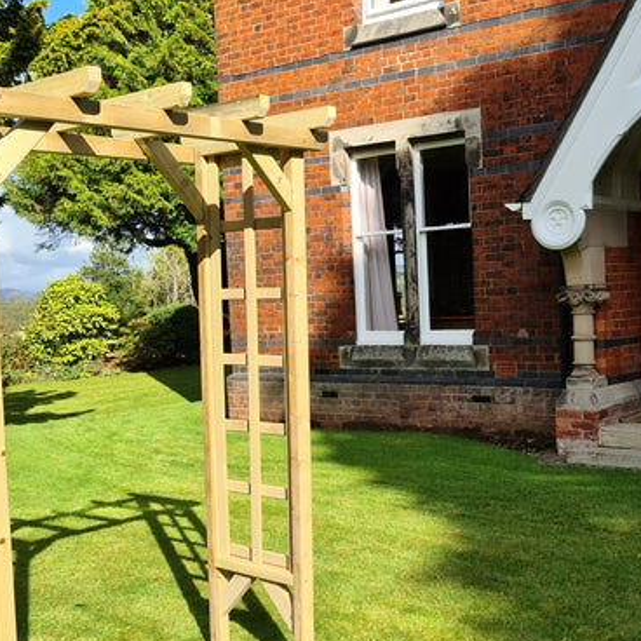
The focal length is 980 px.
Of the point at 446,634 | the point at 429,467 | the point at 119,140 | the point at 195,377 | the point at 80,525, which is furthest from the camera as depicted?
the point at 195,377

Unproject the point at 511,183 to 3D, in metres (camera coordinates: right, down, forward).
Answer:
(2.14, -1.52, 11.09)

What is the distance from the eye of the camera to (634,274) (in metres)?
10.4

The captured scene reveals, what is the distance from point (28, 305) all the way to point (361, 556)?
19056 millimetres

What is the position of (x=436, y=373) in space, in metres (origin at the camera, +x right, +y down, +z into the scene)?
(1.38, 0.64, 11.70)

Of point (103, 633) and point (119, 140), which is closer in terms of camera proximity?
point (119, 140)

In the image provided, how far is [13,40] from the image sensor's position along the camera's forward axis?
1185cm

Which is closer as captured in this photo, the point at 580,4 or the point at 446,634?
the point at 446,634

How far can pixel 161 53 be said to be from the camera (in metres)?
26.5

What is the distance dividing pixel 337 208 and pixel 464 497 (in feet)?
17.0

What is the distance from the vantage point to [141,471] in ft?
32.9

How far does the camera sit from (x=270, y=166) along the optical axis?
4583 millimetres

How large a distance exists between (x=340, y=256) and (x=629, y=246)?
11.9 feet

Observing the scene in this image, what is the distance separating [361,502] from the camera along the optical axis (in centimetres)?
815

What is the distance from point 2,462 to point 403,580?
3.34 meters

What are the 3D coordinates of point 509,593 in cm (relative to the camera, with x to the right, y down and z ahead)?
(112, 162, 576)

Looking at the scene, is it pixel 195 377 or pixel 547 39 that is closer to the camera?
pixel 547 39

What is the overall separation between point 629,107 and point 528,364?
3124 mm

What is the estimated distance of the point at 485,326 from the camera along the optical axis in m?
11.3

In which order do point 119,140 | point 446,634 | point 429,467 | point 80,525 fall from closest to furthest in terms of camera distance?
point 119,140 → point 446,634 → point 80,525 → point 429,467

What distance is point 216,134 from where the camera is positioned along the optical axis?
13.5 feet

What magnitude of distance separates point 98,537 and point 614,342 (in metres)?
5.55

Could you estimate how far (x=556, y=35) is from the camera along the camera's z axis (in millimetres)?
10734
